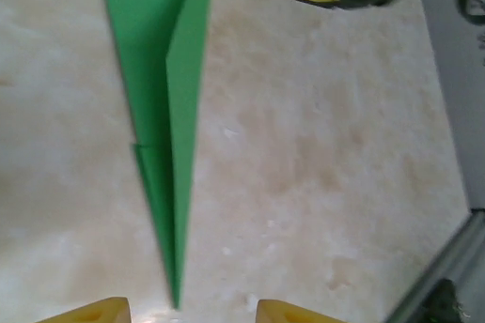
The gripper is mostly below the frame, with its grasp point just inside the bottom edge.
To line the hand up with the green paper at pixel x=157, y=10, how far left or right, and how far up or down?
22 mm to the left, 68 mm up.

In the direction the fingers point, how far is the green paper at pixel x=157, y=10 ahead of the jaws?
Around 175 mm.

